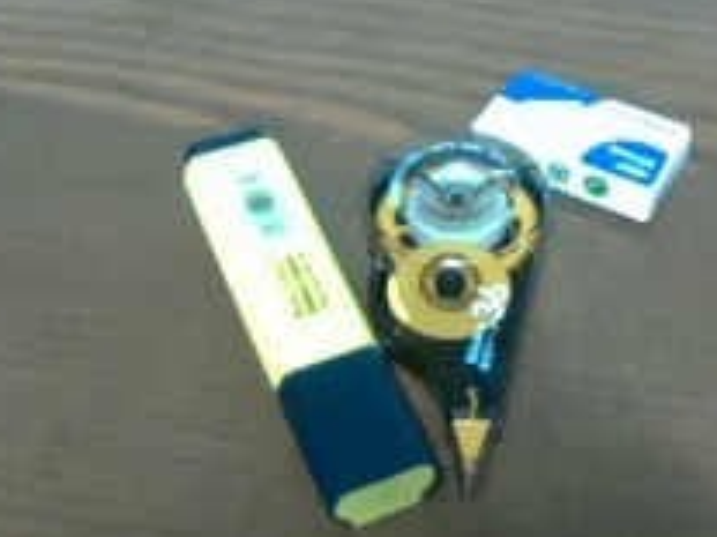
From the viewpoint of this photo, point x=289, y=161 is 317 mm away.
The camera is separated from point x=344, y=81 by 339 mm.
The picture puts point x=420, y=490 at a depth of 239 mm.
